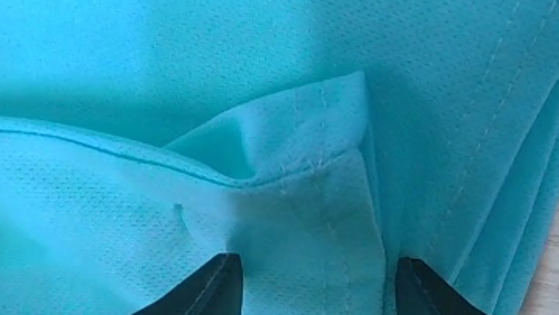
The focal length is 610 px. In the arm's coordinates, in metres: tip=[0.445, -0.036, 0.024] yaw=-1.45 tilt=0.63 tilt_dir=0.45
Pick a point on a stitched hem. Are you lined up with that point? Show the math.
Stitched hem: pixel (333, 214)
Going straight down, the gripper lands at: (314, 271)
Offset right in the picture: about 0.005 m
Offset up in the picture: about 0.015 m
Picture right, in the arm's axes = (cos(yaw), sin(yaw)) = (cos(-1.45), sin(-1.45)) = (0.121, -0.993)
Picture up, in the arm's axes = (-sin(yaw), cos(yaw)) = (0.993, 0.121)
Move = offset right * picture right + offset up * picture up = 0.005 * (0.121, -0.993) + 0.015 * (0.993, 0.121) = (0.015, -0.003) m
New position = tip + move = (0.445, -0.036) + (0.015, -0.003) = (0.460, -0.039) m
Length of the move = sqrt(0.015^2 + (-0.003)^2) = 0.015 m
Lined up (within 0.02 m)? 0.015 < 0.02, so yes
